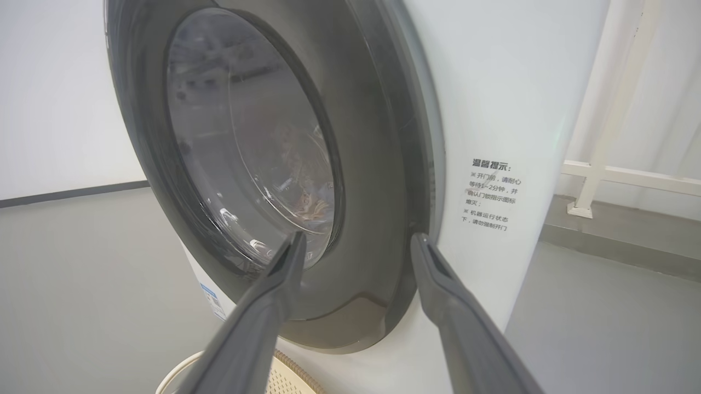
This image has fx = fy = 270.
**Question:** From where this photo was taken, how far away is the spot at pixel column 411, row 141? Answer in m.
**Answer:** 0.156 m

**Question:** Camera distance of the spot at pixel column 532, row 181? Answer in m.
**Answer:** 0.157 m

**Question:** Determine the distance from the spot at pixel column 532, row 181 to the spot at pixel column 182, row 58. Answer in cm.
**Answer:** 37.2 cm

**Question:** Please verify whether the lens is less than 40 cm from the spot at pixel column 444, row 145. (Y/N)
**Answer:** Y

